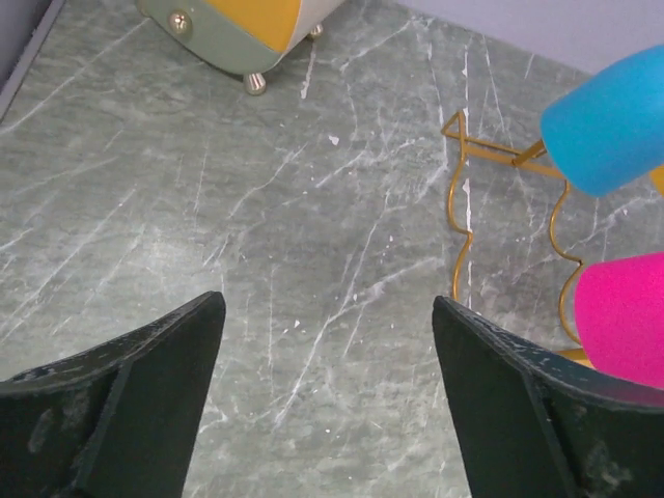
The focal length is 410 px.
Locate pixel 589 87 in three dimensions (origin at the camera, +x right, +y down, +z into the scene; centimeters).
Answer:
(17.9, -11.3, 27.7)

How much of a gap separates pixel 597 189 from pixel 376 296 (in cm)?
21.8

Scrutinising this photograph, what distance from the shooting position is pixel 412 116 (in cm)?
52.4

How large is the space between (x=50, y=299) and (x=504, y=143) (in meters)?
0.56

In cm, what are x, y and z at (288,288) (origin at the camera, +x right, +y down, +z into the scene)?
(-4.2, 3.7, 40.3)

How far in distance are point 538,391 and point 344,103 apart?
0.47 m

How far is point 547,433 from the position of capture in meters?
0.07

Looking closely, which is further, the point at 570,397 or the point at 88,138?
the point at 88,138

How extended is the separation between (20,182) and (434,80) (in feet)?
1.64

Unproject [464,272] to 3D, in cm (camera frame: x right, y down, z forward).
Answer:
(15.3, 2.4, 46.6)

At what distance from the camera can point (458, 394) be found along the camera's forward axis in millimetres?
124

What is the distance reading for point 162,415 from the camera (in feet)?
0.33

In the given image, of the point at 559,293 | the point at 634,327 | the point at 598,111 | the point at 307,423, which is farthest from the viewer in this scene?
the point at 559,293

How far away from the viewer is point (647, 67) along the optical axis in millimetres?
249

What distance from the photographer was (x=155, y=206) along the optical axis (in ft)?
1.29

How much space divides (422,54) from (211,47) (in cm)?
30.3

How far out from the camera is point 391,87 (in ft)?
1.75

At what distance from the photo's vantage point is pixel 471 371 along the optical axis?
0.373ft

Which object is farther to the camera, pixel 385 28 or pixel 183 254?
pixel 385 28

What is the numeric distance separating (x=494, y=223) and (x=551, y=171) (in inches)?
5.61

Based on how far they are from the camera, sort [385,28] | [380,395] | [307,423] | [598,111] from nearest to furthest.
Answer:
[598,111] → [307,423] → [380,395] → [385,28]

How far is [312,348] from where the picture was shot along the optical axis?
0.39m

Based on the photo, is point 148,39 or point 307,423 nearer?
point 307,423
